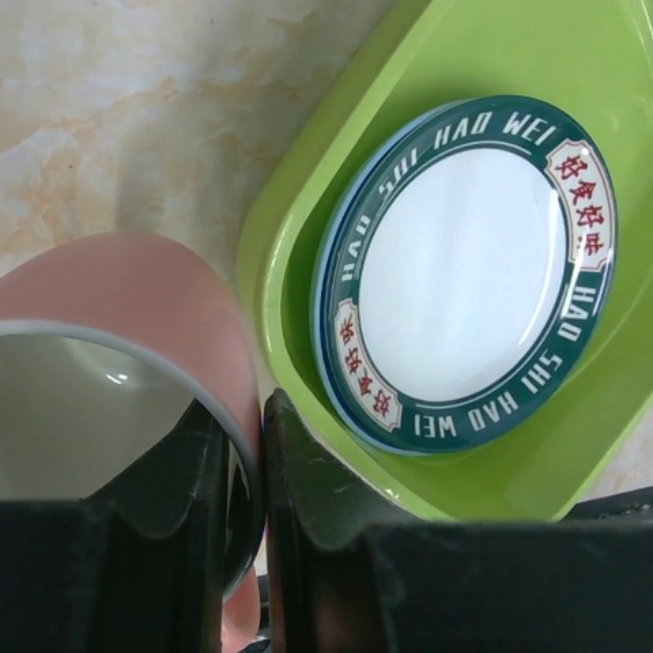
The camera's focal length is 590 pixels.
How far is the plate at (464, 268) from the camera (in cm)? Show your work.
Actual span ≈ 19.8 cm
Opposite edges: (465, 101), (465, 448)
Apparent span = 448 - 101 = 347 px
Distance from the camera = focal length · actual span / apparent span = 590 · 19.8 / 347 = 33.7 cm
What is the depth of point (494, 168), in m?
0.320
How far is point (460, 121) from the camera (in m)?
0.289
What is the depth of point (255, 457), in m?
0.115
